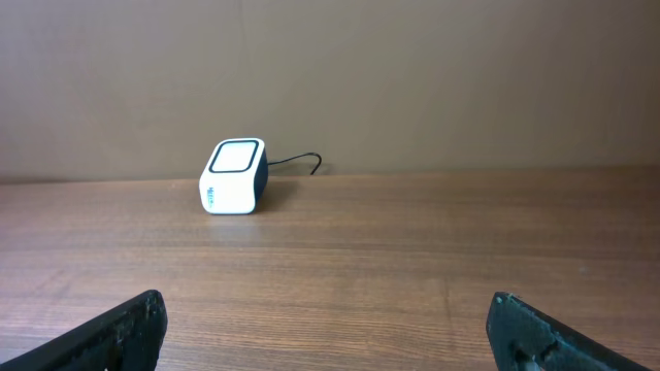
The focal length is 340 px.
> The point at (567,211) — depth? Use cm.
45.7
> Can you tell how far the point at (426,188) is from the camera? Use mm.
555
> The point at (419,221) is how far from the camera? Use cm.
46.6
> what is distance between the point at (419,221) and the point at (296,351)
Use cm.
25.2
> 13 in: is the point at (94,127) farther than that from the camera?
yes
